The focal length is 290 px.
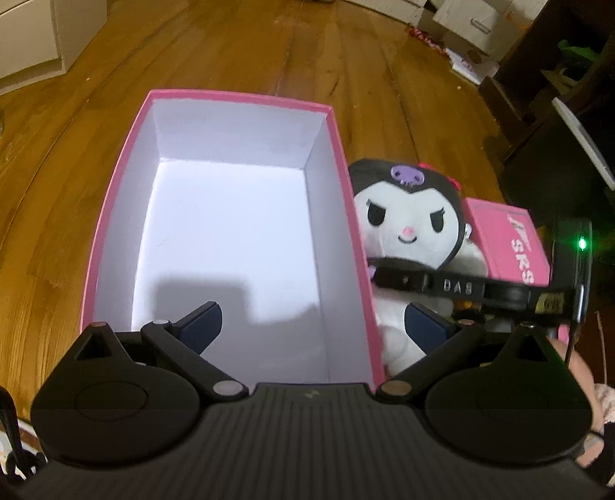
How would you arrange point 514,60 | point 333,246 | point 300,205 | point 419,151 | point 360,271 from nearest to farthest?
point 360,271 → point 333,246 → point 300,205 → point 419,151 → point 514,60

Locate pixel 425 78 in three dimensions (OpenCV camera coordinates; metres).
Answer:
(0.326, -0.464, 0.685)

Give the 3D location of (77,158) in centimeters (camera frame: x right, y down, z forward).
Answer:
(-31.9, -11.2, 28.3)

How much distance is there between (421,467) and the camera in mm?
35

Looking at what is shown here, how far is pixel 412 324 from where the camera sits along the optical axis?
0.419 ft

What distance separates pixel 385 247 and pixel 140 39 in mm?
668

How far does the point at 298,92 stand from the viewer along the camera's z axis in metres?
0.459

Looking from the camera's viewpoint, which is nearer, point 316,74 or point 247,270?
point 247,270

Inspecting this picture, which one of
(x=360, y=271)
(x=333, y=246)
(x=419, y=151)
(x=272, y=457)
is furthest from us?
(x=419, y=151)

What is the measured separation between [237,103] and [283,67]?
11.78 inches

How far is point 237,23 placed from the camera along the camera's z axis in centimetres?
55.6

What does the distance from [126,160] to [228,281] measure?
0.154 m

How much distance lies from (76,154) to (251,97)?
10.57 inches

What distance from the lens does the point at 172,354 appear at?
72 mm

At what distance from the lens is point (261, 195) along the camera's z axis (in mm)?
338

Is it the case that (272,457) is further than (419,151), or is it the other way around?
(419,151)

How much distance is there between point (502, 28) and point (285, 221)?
1.202 metres

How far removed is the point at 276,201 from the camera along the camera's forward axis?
34.0 cm

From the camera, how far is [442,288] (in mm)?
243

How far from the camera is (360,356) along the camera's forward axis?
0.205m

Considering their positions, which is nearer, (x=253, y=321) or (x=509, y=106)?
(x=253, y=321)

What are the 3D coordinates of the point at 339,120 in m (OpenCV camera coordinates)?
(0.047, -0.199, 0.450)

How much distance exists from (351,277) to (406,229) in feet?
0.236
